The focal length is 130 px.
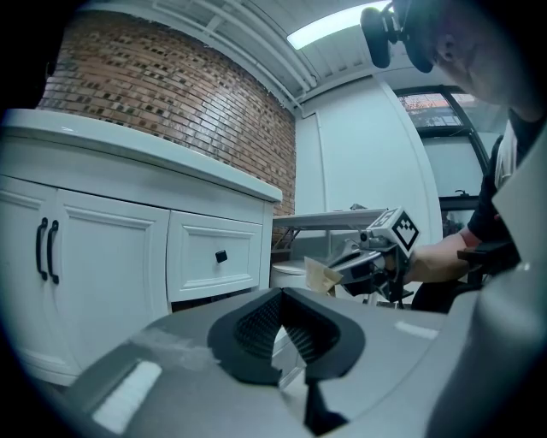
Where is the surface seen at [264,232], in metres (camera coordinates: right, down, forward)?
(-0.038, 0.043, 0.465)

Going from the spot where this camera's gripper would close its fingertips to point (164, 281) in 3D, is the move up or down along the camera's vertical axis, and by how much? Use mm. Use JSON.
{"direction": "down", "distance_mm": 93}

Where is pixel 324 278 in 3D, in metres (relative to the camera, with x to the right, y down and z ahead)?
(0.075, 0.088, 0.179)

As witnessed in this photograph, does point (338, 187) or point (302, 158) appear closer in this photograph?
point (338, 187)

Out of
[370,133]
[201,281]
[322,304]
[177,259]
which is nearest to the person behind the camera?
[322,304]

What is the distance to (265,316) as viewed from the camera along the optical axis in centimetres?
7.4

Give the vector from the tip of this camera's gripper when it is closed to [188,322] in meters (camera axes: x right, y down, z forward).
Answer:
(-0.050, -0.004, -0.064)

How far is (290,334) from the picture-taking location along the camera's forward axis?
0.270 feet

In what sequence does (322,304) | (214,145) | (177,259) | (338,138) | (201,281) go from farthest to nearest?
(338,138)
(214,145)
(201,281)
(177,259)
(322,304)

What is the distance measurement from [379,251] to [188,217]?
411mm

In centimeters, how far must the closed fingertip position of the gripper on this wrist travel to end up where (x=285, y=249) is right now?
99.7

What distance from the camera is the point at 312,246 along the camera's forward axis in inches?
43.00

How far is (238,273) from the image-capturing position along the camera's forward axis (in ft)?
1.312

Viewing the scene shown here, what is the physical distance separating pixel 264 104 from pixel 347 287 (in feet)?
5.298

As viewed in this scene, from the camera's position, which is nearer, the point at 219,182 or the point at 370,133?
the point at 219,182

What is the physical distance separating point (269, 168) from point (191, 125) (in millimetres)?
688

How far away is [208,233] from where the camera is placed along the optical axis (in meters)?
0.332

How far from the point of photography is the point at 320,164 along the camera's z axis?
116.5 cm

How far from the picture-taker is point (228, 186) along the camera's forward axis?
36.6cm

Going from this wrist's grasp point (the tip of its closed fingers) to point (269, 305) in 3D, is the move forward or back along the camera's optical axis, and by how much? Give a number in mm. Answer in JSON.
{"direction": "back", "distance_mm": 30}

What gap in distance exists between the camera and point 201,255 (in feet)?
1.034

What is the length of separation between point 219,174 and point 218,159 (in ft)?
1.890

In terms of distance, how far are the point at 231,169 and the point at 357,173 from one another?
1.048m

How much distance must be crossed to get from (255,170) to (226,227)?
2.423ft

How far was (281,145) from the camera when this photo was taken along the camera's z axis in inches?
48.24

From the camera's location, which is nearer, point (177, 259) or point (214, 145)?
point (177, 259)

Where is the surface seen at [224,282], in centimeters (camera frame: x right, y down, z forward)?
(-15.4, 19.0, 35.6)
